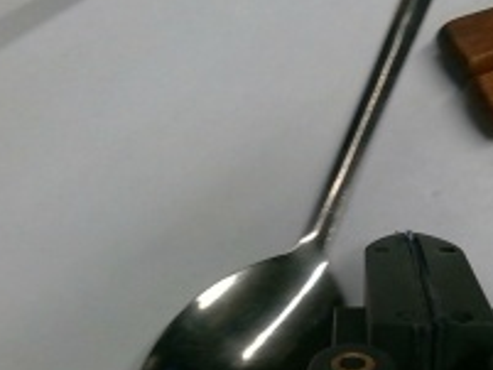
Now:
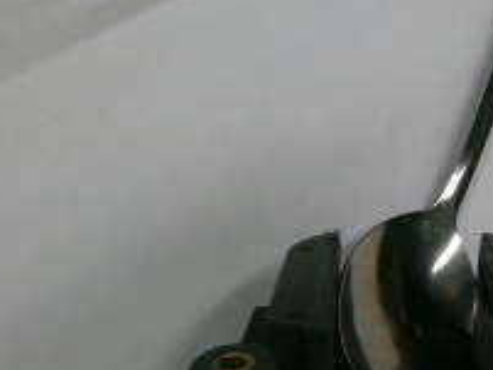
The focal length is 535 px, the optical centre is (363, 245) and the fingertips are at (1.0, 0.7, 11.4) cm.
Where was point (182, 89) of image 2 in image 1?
[38, 135]
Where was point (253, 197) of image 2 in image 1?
[115, 247]
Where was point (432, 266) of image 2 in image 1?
[292, 305]
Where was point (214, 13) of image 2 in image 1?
[73, 46]
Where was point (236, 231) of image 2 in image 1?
[97, 287]
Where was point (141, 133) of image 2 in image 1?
out of view
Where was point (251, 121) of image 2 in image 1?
[112, 163]
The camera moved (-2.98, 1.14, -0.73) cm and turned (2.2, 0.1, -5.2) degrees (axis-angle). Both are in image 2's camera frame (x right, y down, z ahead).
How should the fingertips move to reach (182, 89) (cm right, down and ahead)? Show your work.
Same point in image 1: (38, 135)
Lens distortion: small
Corrected for the turn = (38, 135) rotated by (-2.2, -0.1, 5.2) degrees = (50, 127)
Shift in x = 50 - 182 = -132 px
Pixels from centre = 50 - 363 = -313 px
Depth = (focal length · move right - pixels from centre · move ahead) / shift = (535 · (-2.98) - (-313) · (-0.73)) / (-132) = (-1594.3 - 228.49) / (-132) = -1822.79 / (-132) = 13.8 cm
Right of the camera = (x - centre x) · depth / focal length = (182 - 363) · 13.8 / 535 = -4.7 cm
Down from the camera = (y - centre y) · depth / focal length = (89 - 245) · 13.8 / 535 = -4.0 cm
Offset = (right, down, depth) - fingertips = (-4.7, -4.0, 13.8) - (1.0, 0.7, 11.4) = (-5.7, -4.7, 2.4) cm
Between the fingers? no
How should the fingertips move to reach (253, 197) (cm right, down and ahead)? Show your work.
Same point in image 1: (115, 247)
Lens distortion: small
Corrected for the turn = (115, 247) rotated by (-2.2, -0.1, 5.2) degrees = (114, 245)
Shift in x = 114 - 253 = -139 px
Pixels from centre = 114 - 363 = -249 px
Depth = (focal length · move right - pixels from centre · move ahead) / shift = (535 · (-2.98) - (-249) · (-0.73)) / (-139) = (-1594.3 - 181.77) / (-139) = -1776.07 / (-139) = 12.8 cm
Right of the camera = (x - centre x) · depth / focal length = (253 - 363) · 12.8 / 535 = -2.6 cm
Down from the camera = (y - centre y) · depth / focal length = (197 - 245) · 12.8 / 535 = -1.1 cm
Offset = (right, down, depth) - fingertips = (-2.6, -1.1, 12.8) - (1.0, 0.7, 11.4) = (-3.6, -1.8, 1.4) cm
Between the fingers? no
